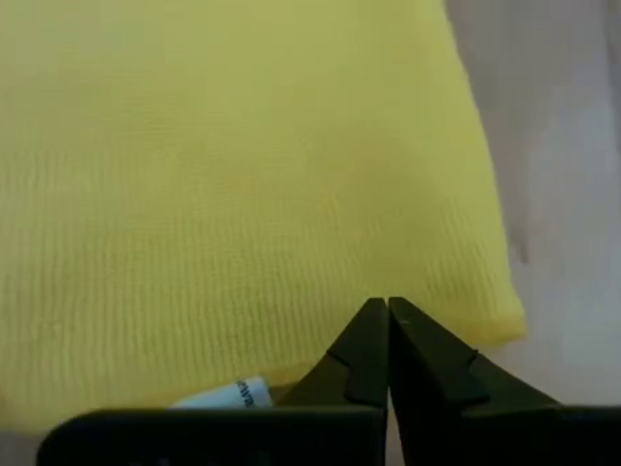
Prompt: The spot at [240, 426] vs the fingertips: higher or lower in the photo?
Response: lower

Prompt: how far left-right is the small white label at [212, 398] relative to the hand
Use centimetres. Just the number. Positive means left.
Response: +4.0

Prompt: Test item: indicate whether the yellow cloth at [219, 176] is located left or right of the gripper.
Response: left

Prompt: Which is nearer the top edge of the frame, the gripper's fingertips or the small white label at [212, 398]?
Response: the gripper's fingertips

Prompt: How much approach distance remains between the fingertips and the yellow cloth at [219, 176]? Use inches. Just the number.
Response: 1.0

